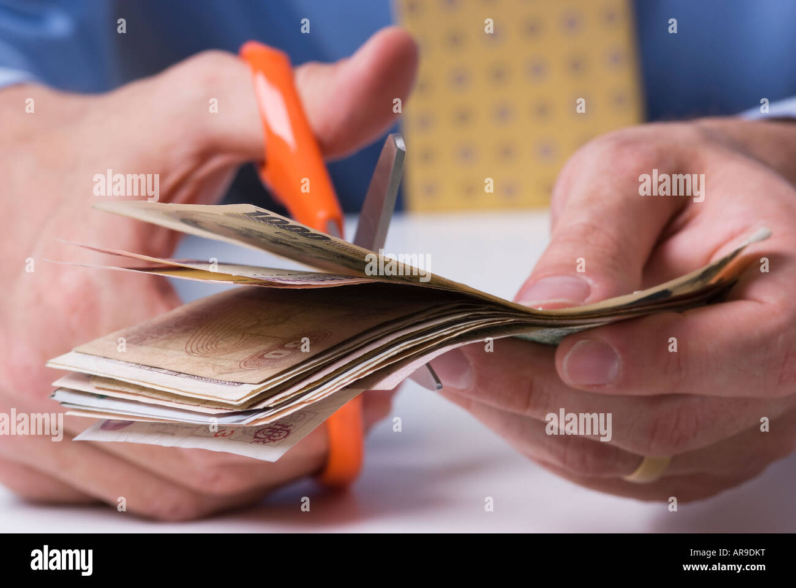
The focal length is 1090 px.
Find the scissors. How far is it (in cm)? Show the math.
Pixel: (322, 213)
Edges: (284, 53), (357, 474)
Size in pixels = √((357 - 284)² + (474 - 53)²) = 427 px
Real size ≈ 10.0 cm
Depth = focal length · real size / size in pixels = 1090 · 10.0 / 427 = 25.5 cm
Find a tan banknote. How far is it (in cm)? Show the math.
Pixel: (304, 335)
Edges: (48, 363), (766, 235)
Size in pixels = √((766 - 48)² + (363 - 235)²) = 729 px
Real size ≈ 12.6 cm
Depth = focal length · real size / size in pixels = 1090 · 12.6 / 729 = 18.8 cm
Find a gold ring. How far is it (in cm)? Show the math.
Pixel: (648, 470)
Edges: (625, 481), (671, 459)
Size in pixels = √((671 - 625)² + (481 - 459)²) = 51 px
Real size ≈ 1.1 cm
Depth = focal length · real size / size in pixels = 1090 · 1.1 / 51 = 23.5 cm
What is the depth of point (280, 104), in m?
0.26
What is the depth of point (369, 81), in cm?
25.6
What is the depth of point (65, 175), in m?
0.28
